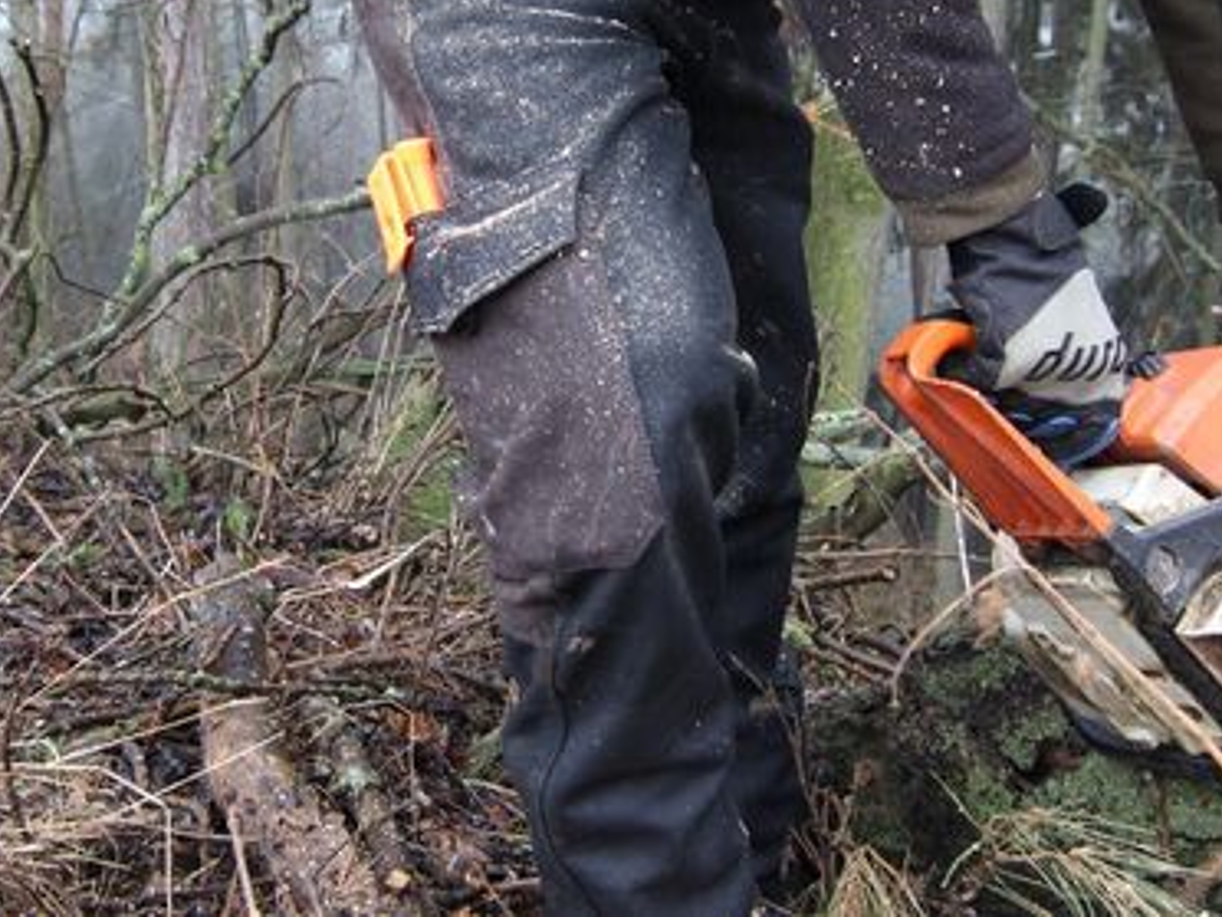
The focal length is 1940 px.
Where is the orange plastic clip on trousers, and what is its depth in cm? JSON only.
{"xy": [402, 195], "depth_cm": 117.4}
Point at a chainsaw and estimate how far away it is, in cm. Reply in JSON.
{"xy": [1217, 570], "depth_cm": 117.9}
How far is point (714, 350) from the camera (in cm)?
112.1
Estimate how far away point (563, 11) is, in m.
1.170
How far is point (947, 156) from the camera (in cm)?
114.5
